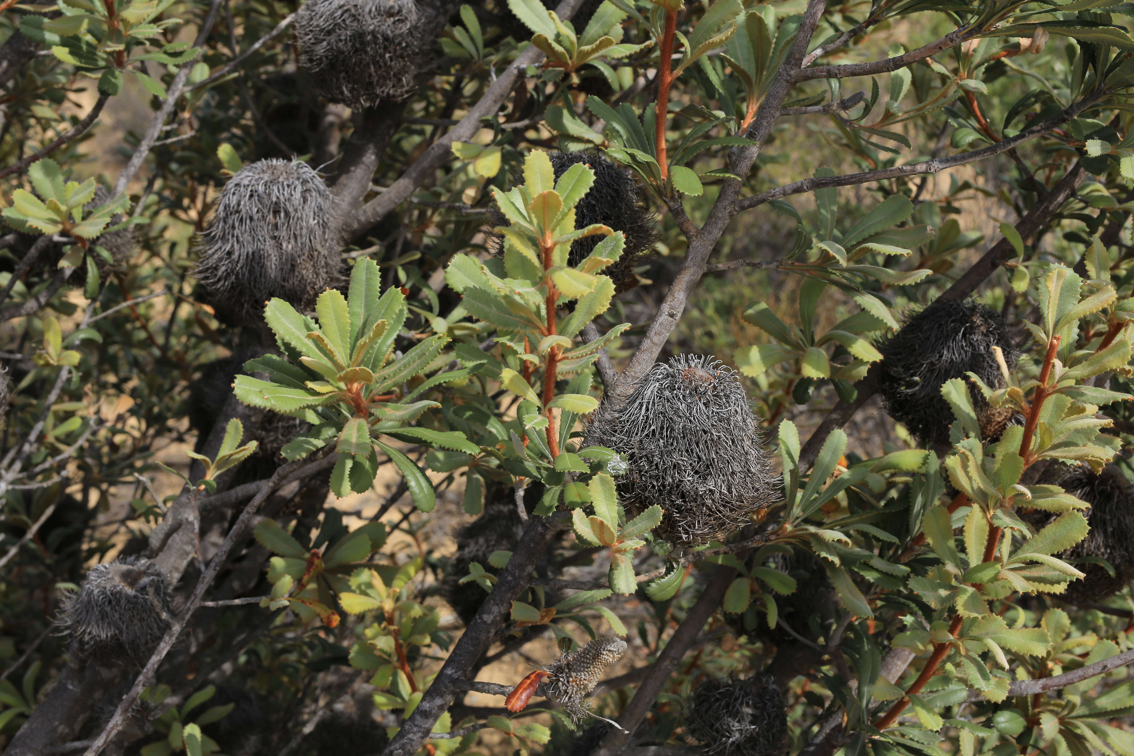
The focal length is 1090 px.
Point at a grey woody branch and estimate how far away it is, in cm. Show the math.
Pixel: (919, 167)
Edge pixels: (738, 207), (1095, 102)
Size in pixels = sqrt((1095 - 738)^2 + (207 - 102)^2) = 372 px
Actual size: about 18.4 cm
Depth = focal length * actual size / size in pixels = 1090 * 18.4 / 372 = 53.9 cm
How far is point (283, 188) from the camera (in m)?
0.683
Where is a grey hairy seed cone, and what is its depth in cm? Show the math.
Pixel: (689, 448)
Edge pixels: (646, 375), (735, 527)
Size in pixels = sqrt((735 - 646)^2 + (527 - 375)^2) = 176 px
Actual size: about 8.3 cm
Depth = focal length * actual size / size in pixels = 1090 * 8.3 / 176 = 51.4 cm
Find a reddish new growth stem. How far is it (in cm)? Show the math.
Pixel: (990, 543)
Edge pixels: (885, 727), (1058, 339)
Size in pixels = sqrt((1058 - 885)^2 + (727 - 339)^2) = 425 px
Actual size: about 23.3 cm
Depth = focal length * actual size / size in pixels = 1090 * 23.3 / 425 = 59.8 cm
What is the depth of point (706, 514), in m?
0.513
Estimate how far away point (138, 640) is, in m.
0.675
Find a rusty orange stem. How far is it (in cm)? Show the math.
Pixel: (665, 91)
Edge pixels: (662, 179), (669, 11)
Size in pixels = sqrt((669 - 662)^2 + (179 - 11)^2) = 168 px
Actual size: about 8.4 cm
Depth = focal length * actual size / size in pixels = 1090 * 8.4 / 168 = 54.5 cm
